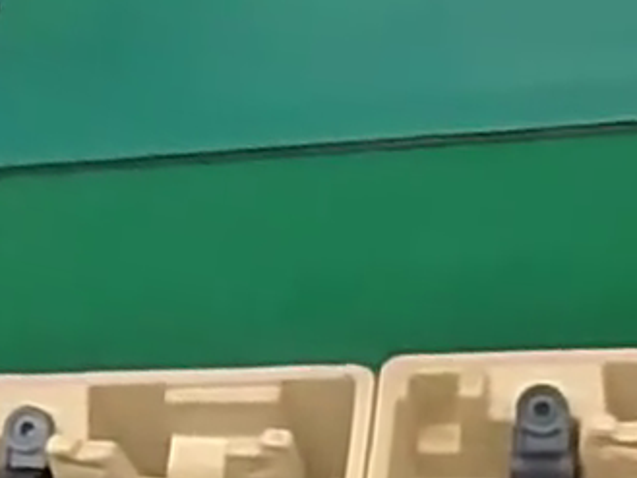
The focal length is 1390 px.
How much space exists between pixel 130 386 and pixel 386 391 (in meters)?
0.119

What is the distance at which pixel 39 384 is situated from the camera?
631 mm

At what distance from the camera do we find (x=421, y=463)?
605 mm

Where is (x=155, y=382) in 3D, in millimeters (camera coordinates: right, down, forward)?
(-74, 65, 623)

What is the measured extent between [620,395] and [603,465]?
3.9cm

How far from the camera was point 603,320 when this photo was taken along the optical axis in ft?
2.569

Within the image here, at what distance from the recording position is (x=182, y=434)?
2.042 ft

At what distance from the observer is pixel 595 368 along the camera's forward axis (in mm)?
586

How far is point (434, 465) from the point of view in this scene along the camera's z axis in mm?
604

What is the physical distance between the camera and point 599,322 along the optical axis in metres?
0.784

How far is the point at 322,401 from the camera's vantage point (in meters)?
0.604

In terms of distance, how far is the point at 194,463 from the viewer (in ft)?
2.021

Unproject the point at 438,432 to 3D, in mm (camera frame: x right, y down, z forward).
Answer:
(52, 85, 603)

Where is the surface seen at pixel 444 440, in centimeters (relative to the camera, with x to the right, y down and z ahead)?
(5.5, 8.8, 60.2)
